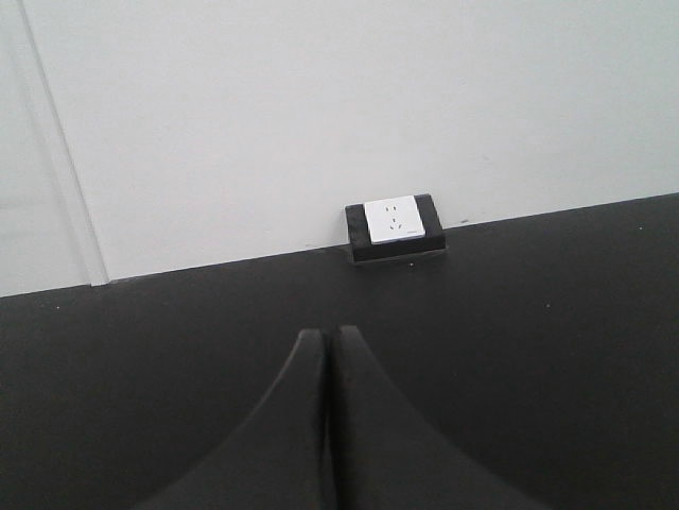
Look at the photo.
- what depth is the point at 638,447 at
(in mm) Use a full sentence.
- The point at 638,447 has a depth from the camera of 391 mm.
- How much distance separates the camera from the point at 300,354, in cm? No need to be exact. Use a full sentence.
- The point at 300,354 has a depth from the camera of 10 cm.
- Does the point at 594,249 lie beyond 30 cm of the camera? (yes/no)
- Yes.
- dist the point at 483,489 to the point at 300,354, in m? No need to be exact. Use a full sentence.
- From the point at 483,489 to the point at 300,354 it is 0.05 m.
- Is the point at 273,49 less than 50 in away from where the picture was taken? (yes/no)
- Yes.
